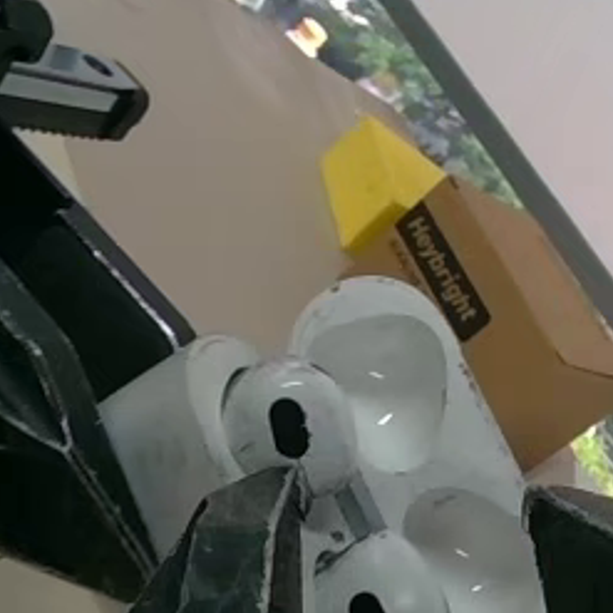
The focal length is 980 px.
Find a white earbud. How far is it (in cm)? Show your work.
Pixel: (286, 410)
Edges: (224, 399), (356, 443)
Span in pixels = sqrt((356 - 224)^2 + (443 - 399)^2) = 139 px
Real span ≈ 1.7 cm
Depth = focal length * real span / span in pixels = 980 * 1.7 / 139 = 12.0 cm
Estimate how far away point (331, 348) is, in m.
0.135
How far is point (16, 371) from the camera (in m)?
0.107
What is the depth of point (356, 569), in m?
0.116
